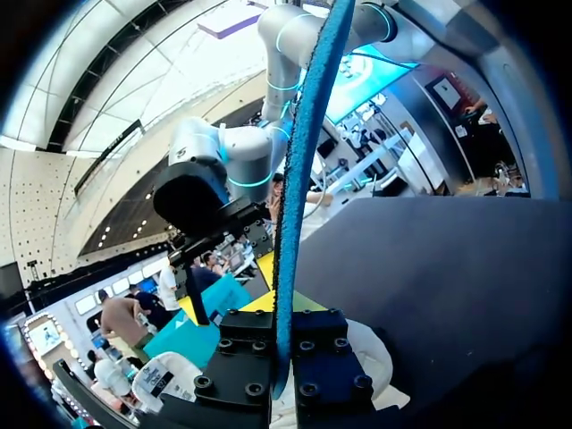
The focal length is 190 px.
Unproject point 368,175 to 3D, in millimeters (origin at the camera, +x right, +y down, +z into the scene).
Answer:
(1615, -831, 3297)

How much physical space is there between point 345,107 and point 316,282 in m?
1.218

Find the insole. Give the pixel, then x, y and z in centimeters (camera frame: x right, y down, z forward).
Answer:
(299, 171), at (0.5, -1.5, 5.7)

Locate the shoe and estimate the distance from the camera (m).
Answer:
(380, 358), 0.096 m

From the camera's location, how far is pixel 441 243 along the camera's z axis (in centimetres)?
22.5

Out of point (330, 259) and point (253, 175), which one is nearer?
point (253, 175)

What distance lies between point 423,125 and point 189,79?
5.196 meters

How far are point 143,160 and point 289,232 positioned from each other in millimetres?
6240

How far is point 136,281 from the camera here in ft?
16.792

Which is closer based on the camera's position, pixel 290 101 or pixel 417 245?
pixel 417 245

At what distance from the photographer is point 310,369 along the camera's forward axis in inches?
2.05

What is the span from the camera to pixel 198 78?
3.601 m

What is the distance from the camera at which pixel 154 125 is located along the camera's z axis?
3.961 m

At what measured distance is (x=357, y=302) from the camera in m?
0.281

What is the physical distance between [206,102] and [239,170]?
18.707 feet

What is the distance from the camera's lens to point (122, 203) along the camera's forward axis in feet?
14.909

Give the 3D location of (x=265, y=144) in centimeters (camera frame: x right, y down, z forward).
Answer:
(-3.4, -14.0, 33.3)

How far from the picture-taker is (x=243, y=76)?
4.278m

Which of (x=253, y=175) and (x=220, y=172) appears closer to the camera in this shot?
(x=220, y=172)
